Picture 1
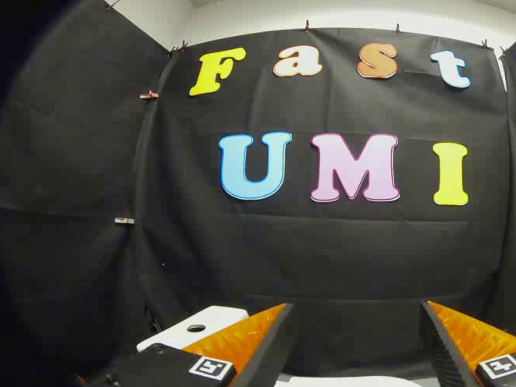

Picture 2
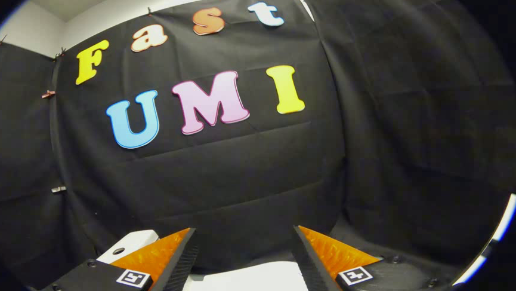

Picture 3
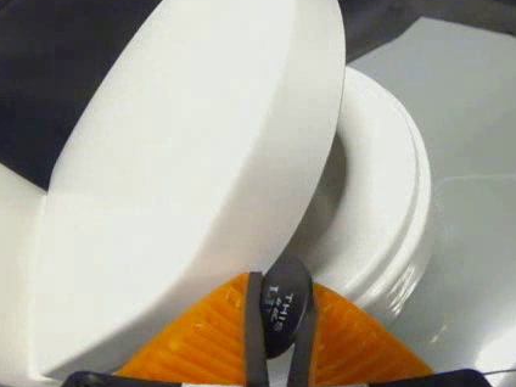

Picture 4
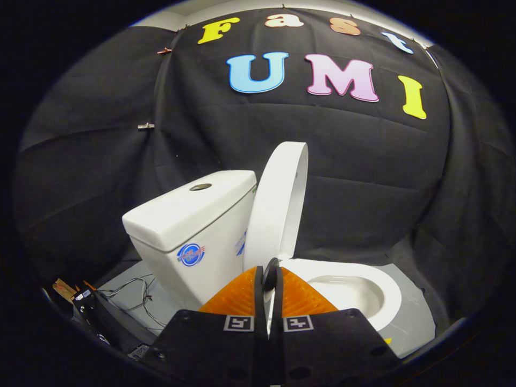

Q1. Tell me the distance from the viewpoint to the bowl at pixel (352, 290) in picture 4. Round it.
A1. 40 cm

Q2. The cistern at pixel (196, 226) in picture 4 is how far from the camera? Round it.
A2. 27 cm

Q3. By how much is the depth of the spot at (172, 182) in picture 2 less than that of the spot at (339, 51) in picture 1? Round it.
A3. 26 cm

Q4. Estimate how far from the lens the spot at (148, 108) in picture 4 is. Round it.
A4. 79 cm

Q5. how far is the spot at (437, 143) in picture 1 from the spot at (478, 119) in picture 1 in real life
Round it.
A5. 29 cm

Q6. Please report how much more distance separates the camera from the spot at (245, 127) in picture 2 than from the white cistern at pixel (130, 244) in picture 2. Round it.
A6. 49 cm

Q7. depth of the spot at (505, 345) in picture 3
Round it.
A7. 43 cm

